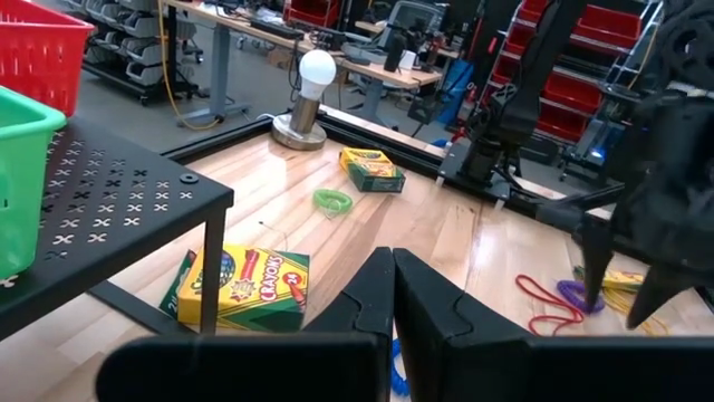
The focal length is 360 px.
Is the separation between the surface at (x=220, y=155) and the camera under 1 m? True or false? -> True
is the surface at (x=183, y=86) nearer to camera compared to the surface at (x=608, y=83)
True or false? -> True
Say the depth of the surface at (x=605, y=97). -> 3.5 m
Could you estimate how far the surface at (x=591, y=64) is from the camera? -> 3.6 m
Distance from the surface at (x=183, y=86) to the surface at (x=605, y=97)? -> 3.8 m
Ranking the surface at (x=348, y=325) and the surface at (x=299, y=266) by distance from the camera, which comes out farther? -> The surface at (x=299, y=266)
